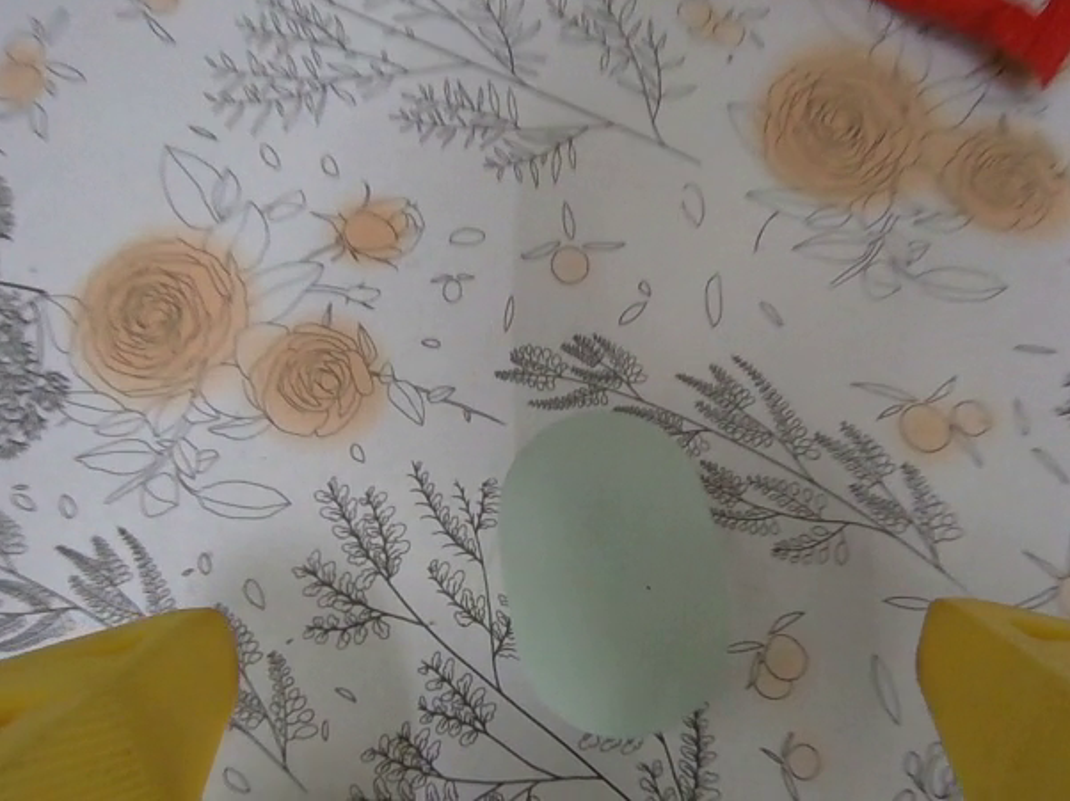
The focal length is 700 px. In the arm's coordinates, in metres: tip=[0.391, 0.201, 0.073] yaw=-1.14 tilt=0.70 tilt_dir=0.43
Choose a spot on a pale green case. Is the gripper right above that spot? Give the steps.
Pale green case: pixel (612, 562)
Where the gripper would land: (576, 608)
Error right in the picture ≈ 0.009 m
Error up in the picture ≈ 0.009 m
Picture right, in the arm's axes = (cos(yaw), sin(yaw)) = (cos(-1.14), sin(-1.14)) = (0.418, -0.909)
Picture up, in the arm's axes = (-sin(yaw), cos(yaw)) = (0.909, 0.418)
Move = error right * picture right + error up * picture up = 0.009 * (0.418, -0.909) + 0.009 * (0.909, 0.418) = (0.012, -0.004) m
Goal = tip + move = (0.391, 0.201) + (0.012, -0.004) = (0.403, 0.197) m
Length of the move = sqrt(0.012^2 + (-0.004)^2) = 0.013 m
Lined up (within 0.02 m)? 0.013 < 0.02, so yes
